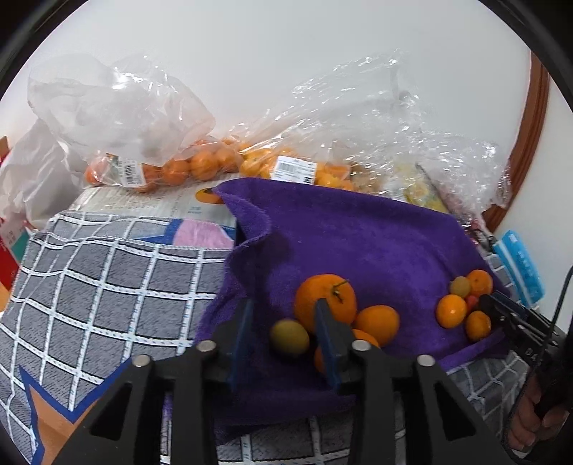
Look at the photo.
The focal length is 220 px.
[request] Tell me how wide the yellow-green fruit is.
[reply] 2.4 cm
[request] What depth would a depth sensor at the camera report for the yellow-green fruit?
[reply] 12.5 cm
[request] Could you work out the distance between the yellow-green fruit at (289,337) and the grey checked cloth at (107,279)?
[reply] 15.4 cm
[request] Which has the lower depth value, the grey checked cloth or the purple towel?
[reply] the grey checked cloth
